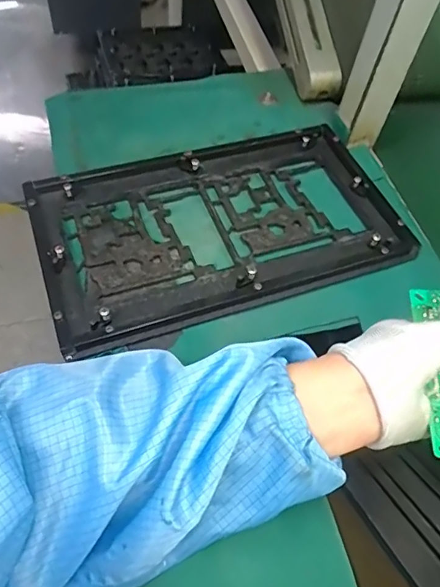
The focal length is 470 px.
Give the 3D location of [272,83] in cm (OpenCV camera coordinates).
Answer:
(6.7, -26.7, 60.0)

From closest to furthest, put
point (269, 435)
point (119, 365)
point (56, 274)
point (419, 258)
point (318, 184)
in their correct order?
point (269, 435), point (119, 365), point (56, 274), point (419, 258), point (318, 184)

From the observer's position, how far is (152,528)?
0.839 ft

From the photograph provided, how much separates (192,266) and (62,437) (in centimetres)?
20.2

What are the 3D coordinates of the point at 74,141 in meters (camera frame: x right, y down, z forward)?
(-0.166, -0.173, 0.536)

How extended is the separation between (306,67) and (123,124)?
0.235 meters

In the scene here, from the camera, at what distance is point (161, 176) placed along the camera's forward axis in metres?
0.492

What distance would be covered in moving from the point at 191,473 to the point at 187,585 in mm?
85

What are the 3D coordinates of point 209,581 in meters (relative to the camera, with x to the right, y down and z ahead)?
(-0.007, 0.179, 0.297)

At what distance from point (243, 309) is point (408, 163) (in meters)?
0.306

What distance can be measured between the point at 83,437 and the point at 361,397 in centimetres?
16.7

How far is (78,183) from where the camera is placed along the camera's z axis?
1.522 feet

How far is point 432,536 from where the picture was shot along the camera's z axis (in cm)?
26.0

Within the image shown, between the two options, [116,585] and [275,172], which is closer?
[116,585]

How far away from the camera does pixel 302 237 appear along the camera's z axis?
0.465m

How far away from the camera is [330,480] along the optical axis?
0.280 m

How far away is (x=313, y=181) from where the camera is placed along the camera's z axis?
51.6 cm

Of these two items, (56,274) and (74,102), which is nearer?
(56,274)

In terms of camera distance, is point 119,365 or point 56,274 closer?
point 119,365

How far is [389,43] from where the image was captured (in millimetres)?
450

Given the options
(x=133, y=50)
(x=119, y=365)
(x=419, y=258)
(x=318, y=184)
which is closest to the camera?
(x=119, y=365)

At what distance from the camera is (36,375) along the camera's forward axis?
30.5 centimetres

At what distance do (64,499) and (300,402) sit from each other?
15.0 cm
